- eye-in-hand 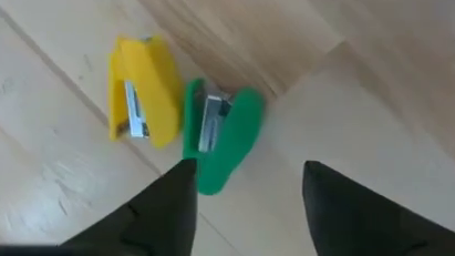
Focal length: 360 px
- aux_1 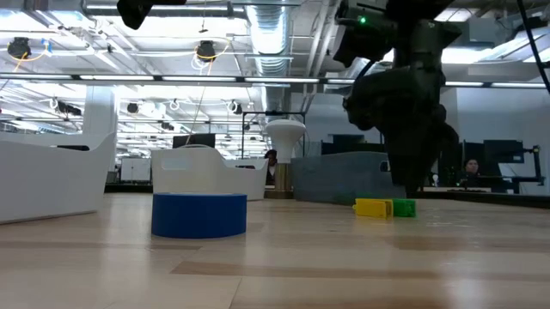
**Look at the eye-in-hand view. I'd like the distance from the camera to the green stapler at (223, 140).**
Approx. 11.5 cm

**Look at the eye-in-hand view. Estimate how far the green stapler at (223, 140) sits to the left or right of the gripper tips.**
0.9 cm to the left

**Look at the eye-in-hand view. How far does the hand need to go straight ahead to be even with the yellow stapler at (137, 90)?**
Approx. 1.0 cm

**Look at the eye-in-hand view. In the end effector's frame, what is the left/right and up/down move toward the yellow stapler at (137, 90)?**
3.5 cm to the left, 2.3 cm up

